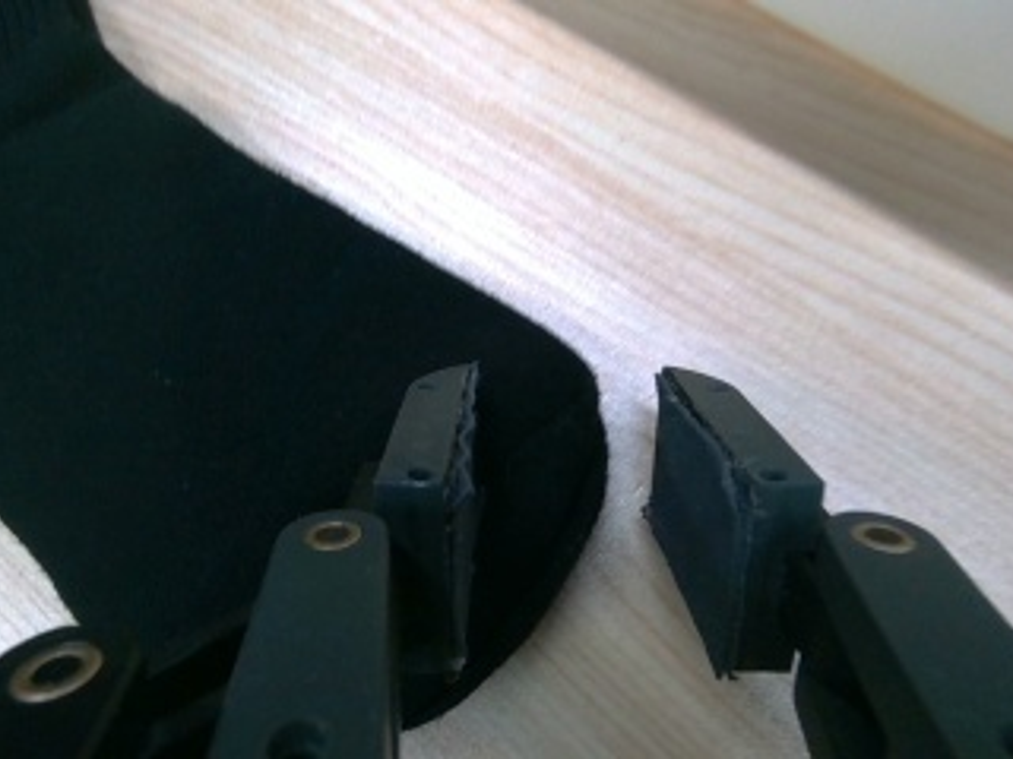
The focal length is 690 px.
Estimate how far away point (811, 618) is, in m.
0.07
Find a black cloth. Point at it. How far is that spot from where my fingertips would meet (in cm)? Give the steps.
Where the fingertips would meet: at (559, 419), depth ≈ 11.2 cm
Black cloth: at (134, 327), depth ≈ 12.3 cm
Ahead = object depth − fingertip depth = 12.3 − 11.2 = 1.1 cm
Right of the fingertips ≈ -7.5 cm
Down from the fingertips ≈ -1.6 cm
Distance = √(ahead² + right² + down²) = √(1.1² + (-7.5)² + (-1.6)²) = 7.7 cm
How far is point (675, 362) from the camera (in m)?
0.12
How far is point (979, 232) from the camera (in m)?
0.12
